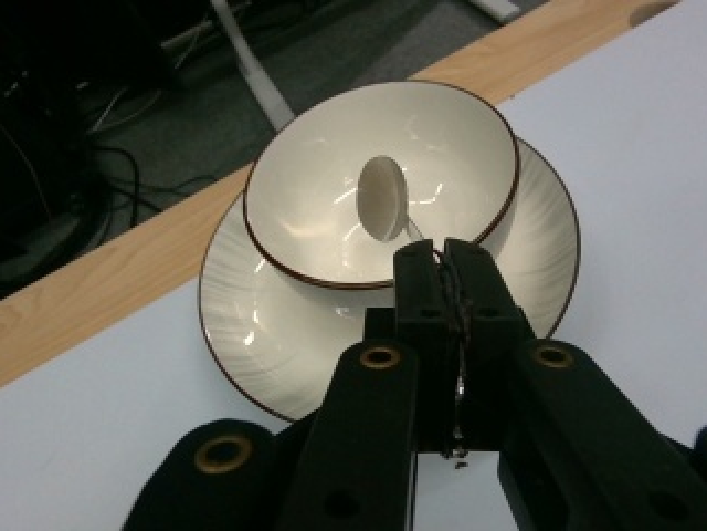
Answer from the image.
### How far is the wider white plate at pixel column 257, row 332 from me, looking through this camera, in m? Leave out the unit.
0.235

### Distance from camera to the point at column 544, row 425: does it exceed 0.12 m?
nope

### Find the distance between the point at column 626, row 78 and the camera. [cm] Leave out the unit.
28.4

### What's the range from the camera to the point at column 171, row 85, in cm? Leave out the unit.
144.8

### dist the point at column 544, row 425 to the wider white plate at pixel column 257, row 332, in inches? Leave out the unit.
7.4

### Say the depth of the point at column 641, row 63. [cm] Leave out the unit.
28.7

